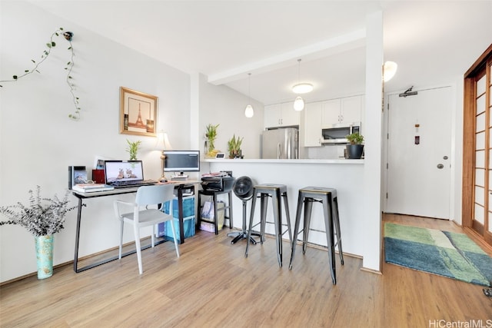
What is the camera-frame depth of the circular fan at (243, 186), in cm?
271.3
